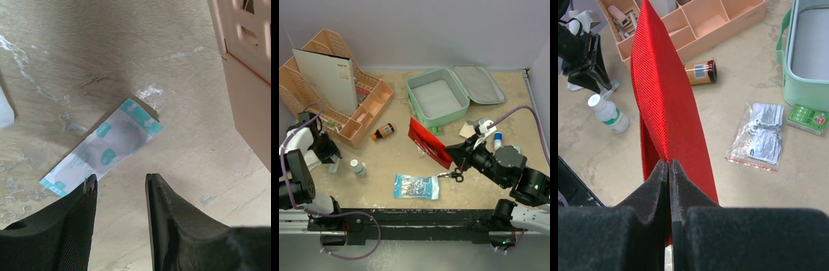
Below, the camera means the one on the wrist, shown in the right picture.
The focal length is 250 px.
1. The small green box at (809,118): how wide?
37 millimeters
